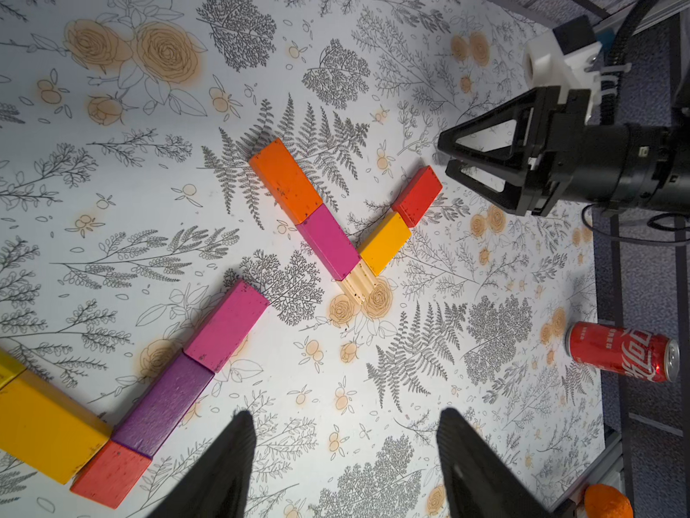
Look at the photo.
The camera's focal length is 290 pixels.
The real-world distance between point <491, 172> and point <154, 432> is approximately 30.4 centimetres.
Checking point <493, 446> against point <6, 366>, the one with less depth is point <6, 366>.
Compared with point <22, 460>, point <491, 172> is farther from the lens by 7.7 centimetres.
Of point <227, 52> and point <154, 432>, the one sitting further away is point <227, 52>.
